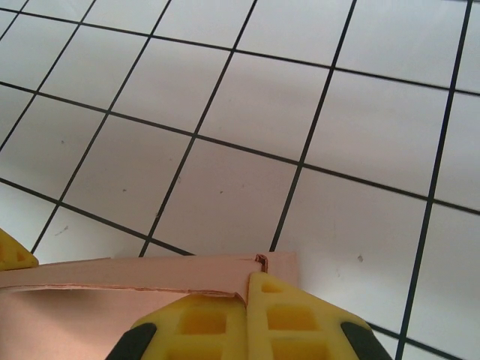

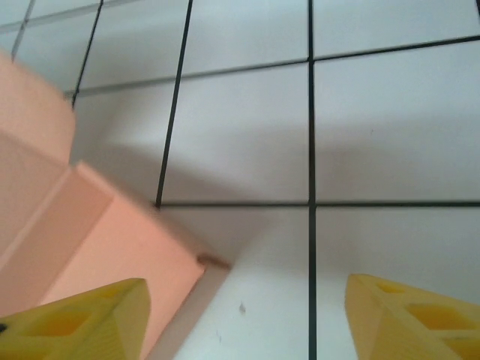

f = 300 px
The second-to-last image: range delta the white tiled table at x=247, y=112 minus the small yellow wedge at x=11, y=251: 120 mm
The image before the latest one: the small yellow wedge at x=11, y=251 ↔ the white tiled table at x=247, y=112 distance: 200 mm
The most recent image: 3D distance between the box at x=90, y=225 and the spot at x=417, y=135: 213 mm
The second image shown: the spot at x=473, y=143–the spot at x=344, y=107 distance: 69 mm
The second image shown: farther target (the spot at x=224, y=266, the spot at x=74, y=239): The spot at x=74, y=239
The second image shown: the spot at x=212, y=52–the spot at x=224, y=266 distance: 158 mm
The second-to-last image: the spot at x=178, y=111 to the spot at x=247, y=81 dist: 72 mm
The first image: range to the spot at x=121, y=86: 308 mm
